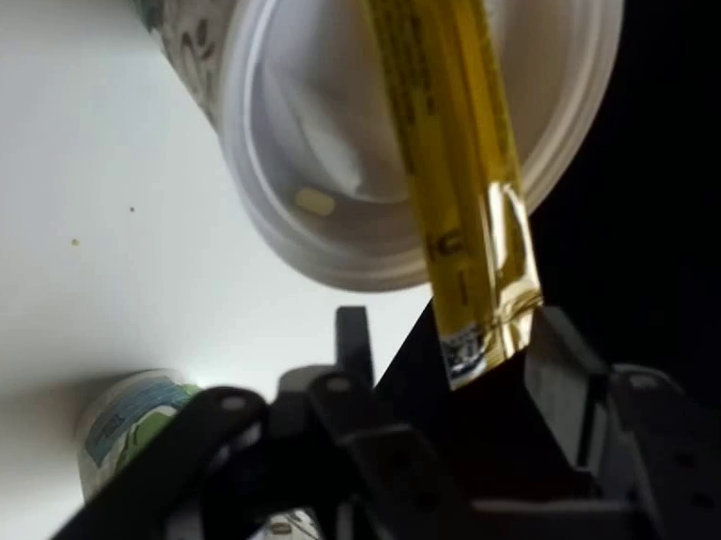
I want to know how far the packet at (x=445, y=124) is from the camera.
14.0 cm

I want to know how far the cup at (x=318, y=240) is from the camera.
14.3 cm

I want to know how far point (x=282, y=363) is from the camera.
32.6 cm

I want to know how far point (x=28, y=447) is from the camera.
27.4 cm

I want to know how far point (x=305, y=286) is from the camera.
30.8 cm

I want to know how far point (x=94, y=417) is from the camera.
27.0 cm

